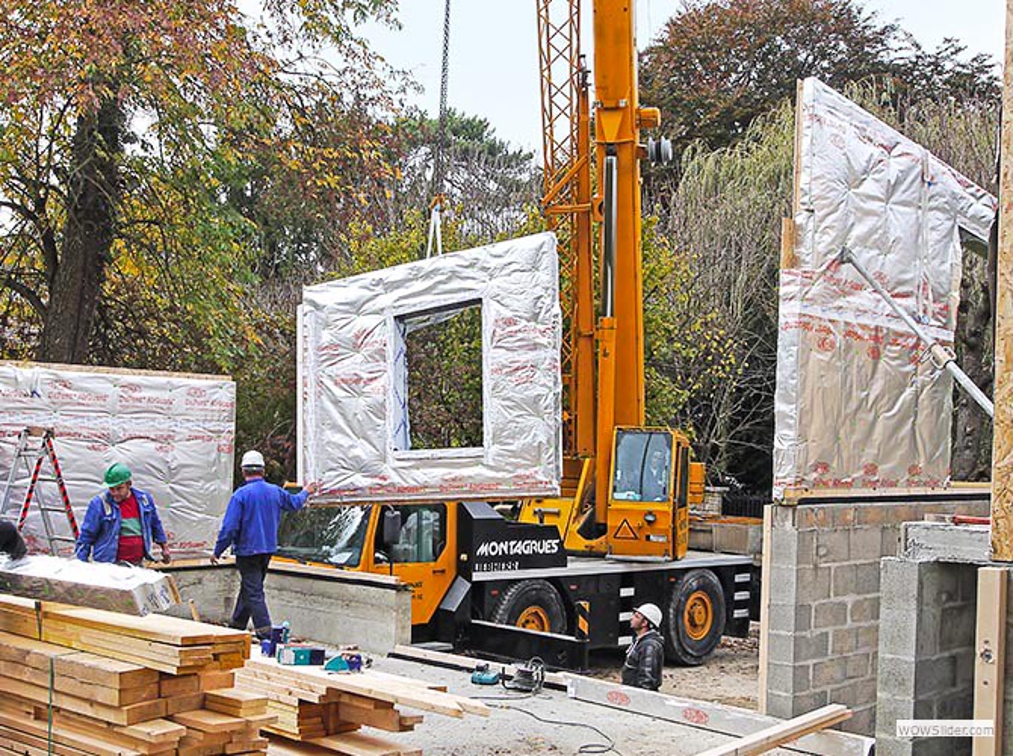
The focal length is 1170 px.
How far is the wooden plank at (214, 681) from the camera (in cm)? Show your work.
Opposite edges: (199, 683), (235, 677)
Actual size: about 20.1 cm
Size in pixels = sqrt((235 - 199)^2 + (683 - 677)^2) = 36 px
Distance from the camera = focal length * actual size / size in pixels = 1170 * 20.1 / 36 = 653.2 cm
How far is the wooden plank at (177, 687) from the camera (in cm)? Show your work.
Opposite edges: (159, 686), (200, 686)
Actual size: about 22.6 cm
Size in pixels = 200 - 159 = 41 px
Distance from the camera = focal length * actual size / size in pixels = 1170 * 22.6 / 41 = 644.9 cm
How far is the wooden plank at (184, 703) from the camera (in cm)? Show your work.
Opposite edges: (166, 707), (203, 700)
Actual size: about 20.9 cm
Size in pixels = sqrt((203 - 166)^2 + (707 - 700)^2) = 38 px
Distance from the camera = focal length * actual size / size in pixels = 1170 * 20.9 / 38 = 643.5 cm
